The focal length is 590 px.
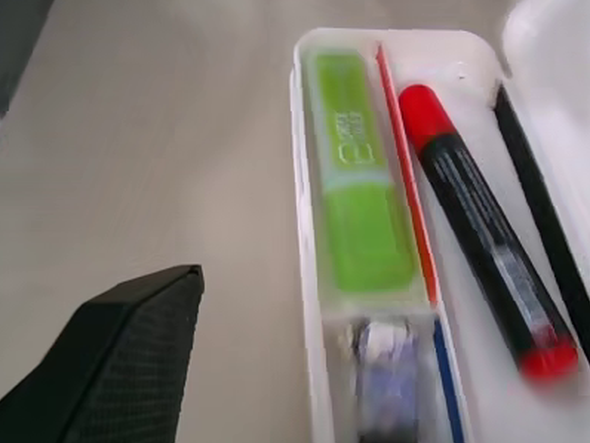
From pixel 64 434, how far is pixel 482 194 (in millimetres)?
170

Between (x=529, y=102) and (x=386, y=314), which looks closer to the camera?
(x=386, y=314)

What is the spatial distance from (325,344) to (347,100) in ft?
0.315

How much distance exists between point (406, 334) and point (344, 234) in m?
0.041

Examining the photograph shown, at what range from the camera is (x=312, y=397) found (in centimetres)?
18.1

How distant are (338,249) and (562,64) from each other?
0.131m

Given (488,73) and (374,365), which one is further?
(488,73)

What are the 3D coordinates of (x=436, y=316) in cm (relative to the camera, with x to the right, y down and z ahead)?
(4.5, 3.0, 18.3)

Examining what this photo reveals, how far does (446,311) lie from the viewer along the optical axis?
207 mm

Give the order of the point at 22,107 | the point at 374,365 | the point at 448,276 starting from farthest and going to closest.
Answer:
the point at 22,107 > the point at 448,276 > the point at 374,365

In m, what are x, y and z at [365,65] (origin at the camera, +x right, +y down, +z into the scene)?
(0.030, -0.066, 0.248)

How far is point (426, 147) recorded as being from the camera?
219 millimetres

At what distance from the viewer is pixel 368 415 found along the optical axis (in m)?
0.154

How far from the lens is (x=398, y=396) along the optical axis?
6.16 inches

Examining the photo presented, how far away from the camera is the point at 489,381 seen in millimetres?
189

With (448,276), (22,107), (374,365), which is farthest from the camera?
(22,107)

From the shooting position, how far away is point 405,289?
0.613 feet

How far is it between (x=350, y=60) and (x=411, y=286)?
0.348 ft

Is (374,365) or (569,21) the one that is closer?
(374,365)

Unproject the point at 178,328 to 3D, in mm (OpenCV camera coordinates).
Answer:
(-18, 16, 92)

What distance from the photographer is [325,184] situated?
0.208 m

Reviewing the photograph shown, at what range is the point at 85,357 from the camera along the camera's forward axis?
0.067 m

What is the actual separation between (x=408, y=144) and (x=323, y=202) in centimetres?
4.8
